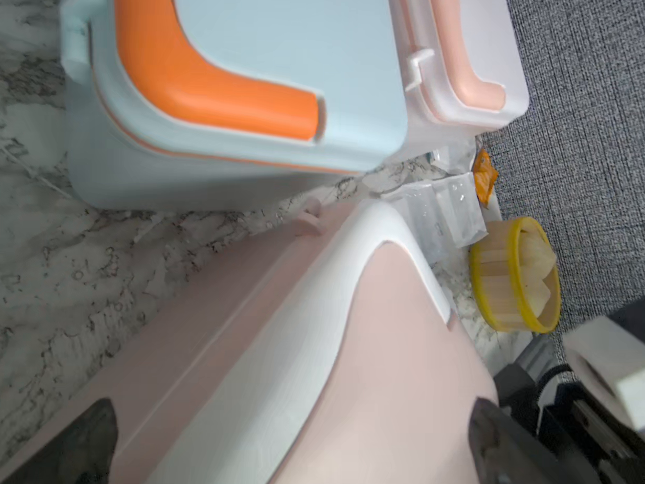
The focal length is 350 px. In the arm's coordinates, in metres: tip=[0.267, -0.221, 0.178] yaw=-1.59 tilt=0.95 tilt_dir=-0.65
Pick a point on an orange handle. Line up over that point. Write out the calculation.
Orange handle: at (202, 94)
Going straight down, the gripper lands at: (121, 358)
Gap right in the picture: about -0.021 m (as if seen from straight overhead; perspective puts the point's pixel right of the landing spot)
Gap up in the picture: about 0.093 m
Picture right, in the arm's axes = (cos(yaw), sin(yaw)) = (cos(-1.59), sin(-1.59)) = (-0.019, -1.000)
Picture up, in the arm's axes = (-sin(yaw), cos(yaw)) = (1.000, -0.019)
Move = gap right * picture right + gap up * picture up = -0.021 * (-0.019, -1.000) + 0.093 * (1.000, -0.019) = (0.093, 0.019) m
Goal = tip + move = (0.267, -0.221) + (0.093, 0.019) = (0.360, -0.202) m
Distance to move = sqrt(0.093^2 + 0.019^2) = 0.095 m
Lined up before moving (within 0.02 m)? 0.095 >= 0.02, so no
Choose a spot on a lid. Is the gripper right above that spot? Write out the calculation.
Lid: at (244, 62)
Going straight down, the gripper lands at: (121, 358)
Gap right in the picture: about -0.007 m (as if seen from straight overhead; perspective puts the point's pixel right of the landing spot)
Gap up in the picture: about 0.108 m
Picture right, in the arm's axes = (cos(yaw), sin(yaw)) = (cos(-1.59), sin(-1.59)) = (-0.019, -1.000)
Picture up, in the arm's axes = (-sin(yaw), cos(yaw)) = (1.000, -0.019)
Move = gap right * picture right + gap up * picture up = -0.007 * (-0.019, -1.000) + 0.108 * (1.000, -0.019) = (0.108, 0.005) m
Goal = tip + move = (0.267, -0.221) + (0.108, 0.005) = (0.375, -0.216) m
Distance to move = sqrt(0.108^2 + 0.005^2) = 0.108 m
Lined up (within 0.02 m)? 0.108 >= 0.02, so no
